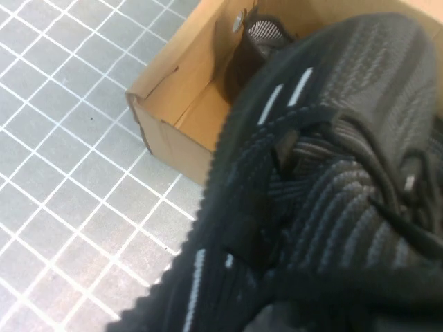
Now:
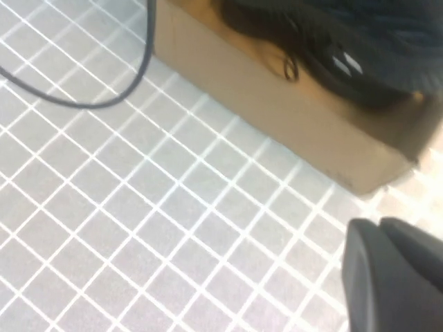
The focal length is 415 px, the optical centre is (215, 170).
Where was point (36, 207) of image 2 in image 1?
out of view
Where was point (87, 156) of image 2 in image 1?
[81, 294]
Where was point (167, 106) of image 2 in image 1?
[173, 218]
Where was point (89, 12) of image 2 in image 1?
[77, 109]
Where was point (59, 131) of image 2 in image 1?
[47, 263]
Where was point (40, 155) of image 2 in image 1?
[27, 297]
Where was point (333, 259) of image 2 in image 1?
out of view
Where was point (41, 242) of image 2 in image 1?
out of view
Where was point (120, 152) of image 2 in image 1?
[120, 284]
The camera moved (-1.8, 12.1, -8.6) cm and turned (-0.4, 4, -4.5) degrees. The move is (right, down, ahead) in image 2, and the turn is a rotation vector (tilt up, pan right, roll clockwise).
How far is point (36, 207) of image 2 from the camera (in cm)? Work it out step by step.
Same point in image 1: out of view, so can't triangulate
Depth ≈ 45.7 cm
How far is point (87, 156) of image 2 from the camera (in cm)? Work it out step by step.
Same point in image 1: (81, 294)
Lens distortion: small
With the camera's turn undone = (81, 294) rotated by (0.4, -4, 4.5) degrees = (39, 282)
Disparity in y = 282 - 156 = 126 px
Pixels from centre = 282 - 170 = 112 px
Depth = (focal length * move down - pixels from centre * move ahead) / disparity = (415 * 12.1 - 112 * (-8.6)) / 126 = (5021.5 - (-963.2)) / 126 = 5984.7 / 126 = 47.5 cm
